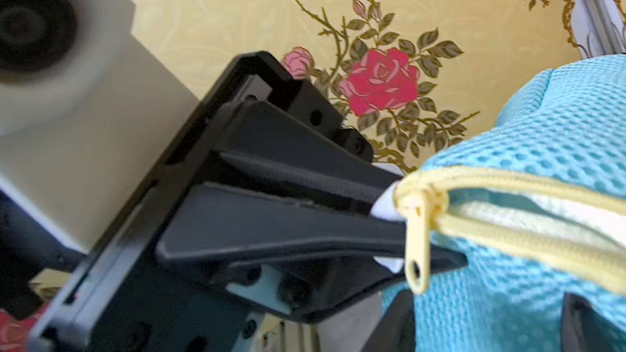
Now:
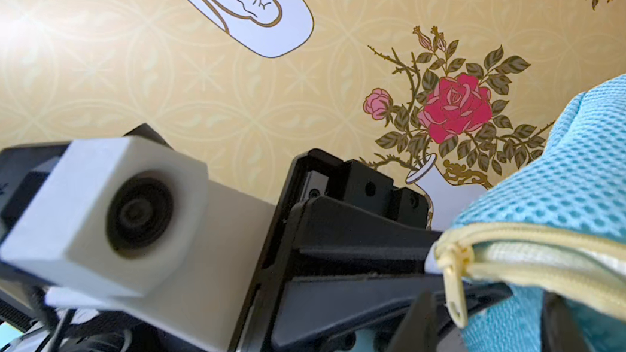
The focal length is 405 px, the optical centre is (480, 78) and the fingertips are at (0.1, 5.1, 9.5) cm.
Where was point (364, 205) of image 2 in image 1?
[311, 127]
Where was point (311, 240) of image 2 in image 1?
[239, 145]
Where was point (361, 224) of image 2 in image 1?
[306, 143]
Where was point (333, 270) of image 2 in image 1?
[257, 187]
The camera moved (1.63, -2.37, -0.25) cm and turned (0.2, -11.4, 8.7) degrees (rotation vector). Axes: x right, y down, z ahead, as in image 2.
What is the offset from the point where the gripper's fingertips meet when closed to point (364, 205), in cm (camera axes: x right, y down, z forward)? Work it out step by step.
Match in image 1: (311, 127)
Lens distortion: small, but non-square pixels can throw off triangulation
Depth by eye ~ 19.6 cm
Right of the camera ~ -5.6 cm
Down from the camera ~ 5.7 cm
Offset = (right, down, depth) - fingertips = (-5.6, 5.7, 19.6) - (0.1, 5.1, 9.5) = (-5.7, 0.6, 10.1) cm
Between the fingers? no
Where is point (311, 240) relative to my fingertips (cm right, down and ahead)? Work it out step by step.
Match in image 1: (239, 145)
Lens distortion: small, but non-square pixels can throw off triangulation
Depth by eye ~ 15.3 cm
Right of the camera ~ -6.4 cm
Down from the camera ~ 5.7 cm
Offset = (right, down, depth) - fingertips = (-6.4, 5.7, 15.3) - (0.1, 5.1, 9.5) = (-6.5, 0.6, 5.8) cm
Between the fingers? no
